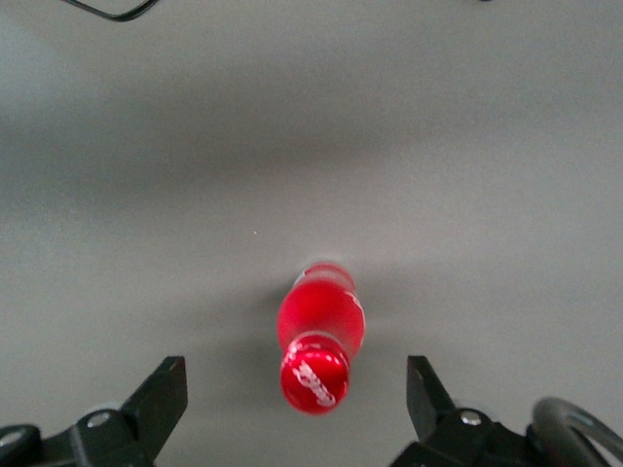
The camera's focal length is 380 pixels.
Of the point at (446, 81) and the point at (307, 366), the point at (307, 366) is higher.
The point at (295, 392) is 0.18 metres above the work surface.
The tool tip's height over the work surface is 0.16 metres.
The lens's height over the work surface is 0.32 metres.
